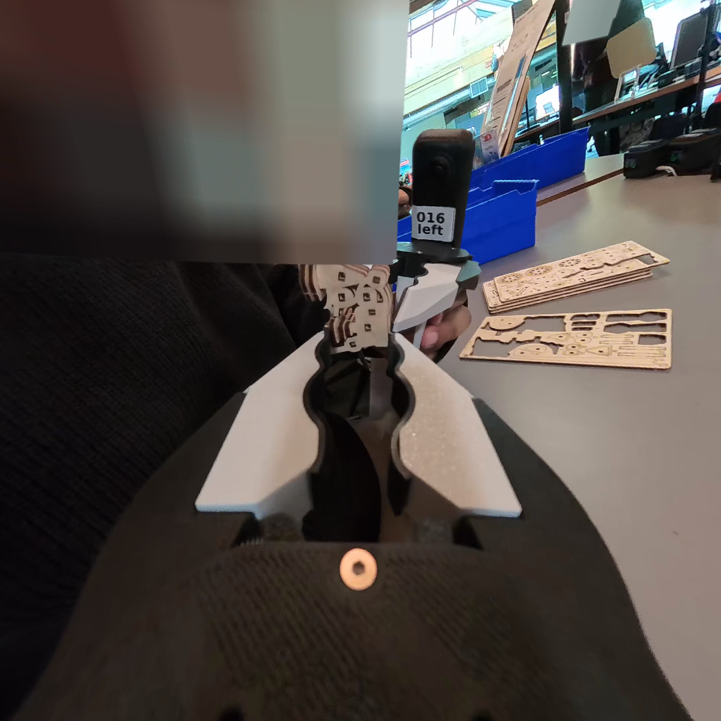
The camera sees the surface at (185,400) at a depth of 8.4 inches.
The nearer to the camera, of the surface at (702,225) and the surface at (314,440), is the surface at (314,440).
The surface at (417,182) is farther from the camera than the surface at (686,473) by 3.0 inches.
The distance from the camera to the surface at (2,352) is 5.7 inches.
